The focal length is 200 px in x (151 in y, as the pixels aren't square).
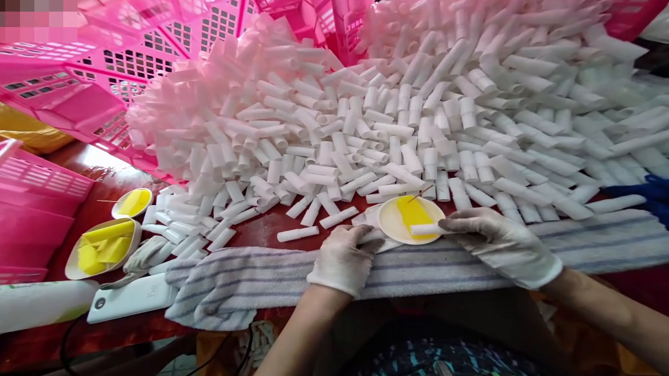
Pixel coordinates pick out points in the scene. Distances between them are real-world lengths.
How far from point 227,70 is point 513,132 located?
51.8cm

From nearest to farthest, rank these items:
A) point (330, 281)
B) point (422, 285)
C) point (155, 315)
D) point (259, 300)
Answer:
point (330, 281), point (422, 285), point (259, 300), point (155, 315)

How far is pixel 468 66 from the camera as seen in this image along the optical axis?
36.5cm

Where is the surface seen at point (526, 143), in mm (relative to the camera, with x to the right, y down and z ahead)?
(333, -103, 351)

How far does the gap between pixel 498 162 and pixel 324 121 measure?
30.0 centimetres

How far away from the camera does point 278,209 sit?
1.356 ft

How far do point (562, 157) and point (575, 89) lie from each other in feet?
0.532

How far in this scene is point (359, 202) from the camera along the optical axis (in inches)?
14.73

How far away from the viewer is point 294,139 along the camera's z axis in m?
0.404

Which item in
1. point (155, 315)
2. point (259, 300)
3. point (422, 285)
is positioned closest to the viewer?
point (422, 285)

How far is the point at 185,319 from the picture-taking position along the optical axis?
1.031 feet

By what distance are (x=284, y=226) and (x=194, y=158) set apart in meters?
0.240

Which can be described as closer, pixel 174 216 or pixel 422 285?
pixel 422 285

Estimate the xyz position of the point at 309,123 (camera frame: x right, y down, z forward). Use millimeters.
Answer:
(-46, -154, 356)

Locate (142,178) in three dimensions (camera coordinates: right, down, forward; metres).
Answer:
(-0.531, -0.037, 0.553)

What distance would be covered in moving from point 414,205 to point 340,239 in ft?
0.458

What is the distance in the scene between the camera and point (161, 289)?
0.346 m

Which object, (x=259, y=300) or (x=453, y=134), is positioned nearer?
(x=259, y=300)

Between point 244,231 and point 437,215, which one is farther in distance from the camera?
point 244,231

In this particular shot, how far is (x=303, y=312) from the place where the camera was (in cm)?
24.6

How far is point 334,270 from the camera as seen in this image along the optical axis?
0.254 meters

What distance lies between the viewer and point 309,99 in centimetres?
35.7

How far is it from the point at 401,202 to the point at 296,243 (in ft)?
0.688
